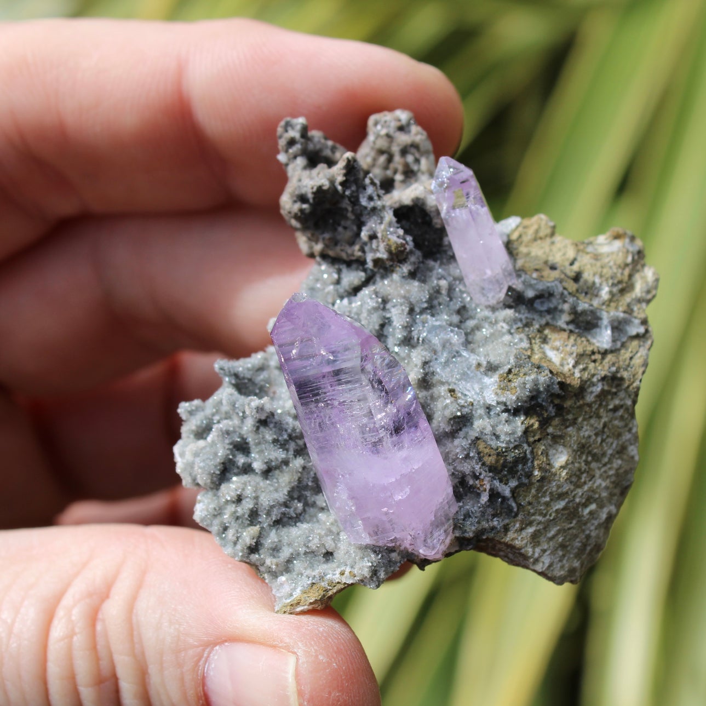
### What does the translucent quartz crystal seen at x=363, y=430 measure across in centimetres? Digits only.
1.2

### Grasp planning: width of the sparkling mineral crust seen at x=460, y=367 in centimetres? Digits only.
5.9

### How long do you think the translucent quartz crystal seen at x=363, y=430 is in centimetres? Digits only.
3.1

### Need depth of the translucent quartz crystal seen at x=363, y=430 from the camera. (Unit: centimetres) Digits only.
11.6

